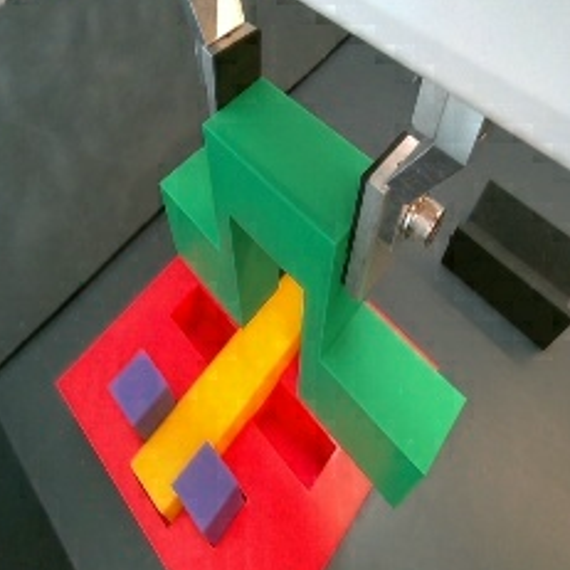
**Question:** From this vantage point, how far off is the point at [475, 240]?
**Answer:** 39.2 centimetres.

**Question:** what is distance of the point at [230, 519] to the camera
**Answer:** 27.0 centimetres.

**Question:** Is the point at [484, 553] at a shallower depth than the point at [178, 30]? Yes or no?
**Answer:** Yes.

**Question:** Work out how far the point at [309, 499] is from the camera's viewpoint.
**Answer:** 28.6 centimetres.

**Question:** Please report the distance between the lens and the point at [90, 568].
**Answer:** 30.8 centimetres.

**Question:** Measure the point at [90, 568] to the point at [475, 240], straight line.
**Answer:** 41.6 centimetres.

